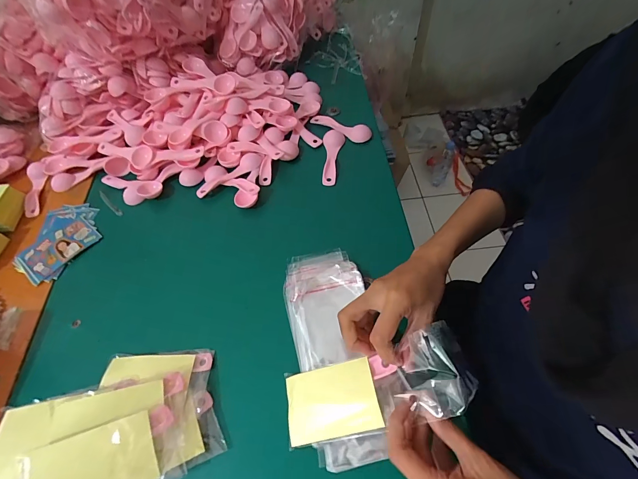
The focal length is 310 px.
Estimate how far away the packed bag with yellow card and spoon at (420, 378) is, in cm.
28.4
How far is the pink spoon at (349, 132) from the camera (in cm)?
51.7
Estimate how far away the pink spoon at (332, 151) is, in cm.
48.6
